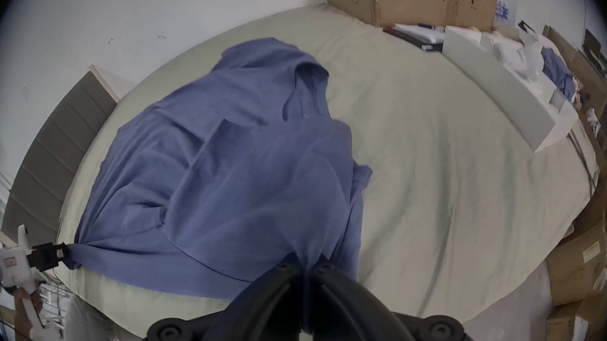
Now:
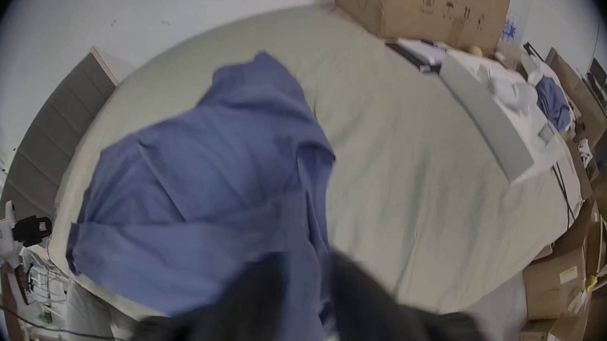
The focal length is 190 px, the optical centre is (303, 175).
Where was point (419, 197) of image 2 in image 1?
[447, 169]
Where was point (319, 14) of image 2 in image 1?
[313, 13]
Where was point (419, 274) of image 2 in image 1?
[461, 257]
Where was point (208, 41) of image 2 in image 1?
[205, 49]
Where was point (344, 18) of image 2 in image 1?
[338, 13]
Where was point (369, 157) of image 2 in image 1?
[385, 132]
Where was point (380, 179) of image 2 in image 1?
[401, 152]
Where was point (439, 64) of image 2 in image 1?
[440, 42]
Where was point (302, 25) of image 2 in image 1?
[297, 23]
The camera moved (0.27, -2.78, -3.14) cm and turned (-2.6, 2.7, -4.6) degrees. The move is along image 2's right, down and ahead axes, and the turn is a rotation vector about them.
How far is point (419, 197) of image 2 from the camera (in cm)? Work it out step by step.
Match in image 1: (447, 169)
Lens distortion: too large to triangulate
Depth by eye ≈ 19.6 cm
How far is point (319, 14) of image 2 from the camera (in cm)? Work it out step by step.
Match in image 1: (313, 13)
Lens distortion: too large to triangulate
Depth by eye ≈ 58.3 cm
